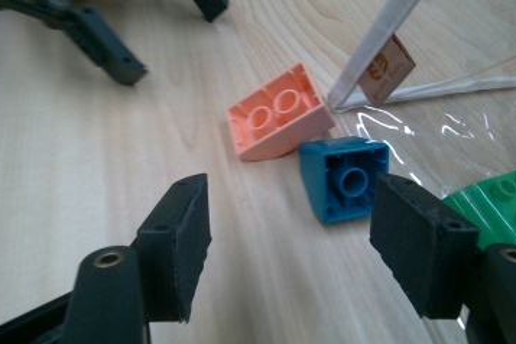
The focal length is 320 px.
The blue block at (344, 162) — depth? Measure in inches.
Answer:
5.5 in.
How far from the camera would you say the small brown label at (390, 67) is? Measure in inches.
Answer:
5.6 in.
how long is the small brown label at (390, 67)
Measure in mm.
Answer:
28 mm.
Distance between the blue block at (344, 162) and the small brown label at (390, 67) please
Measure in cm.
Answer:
4.9 cm.
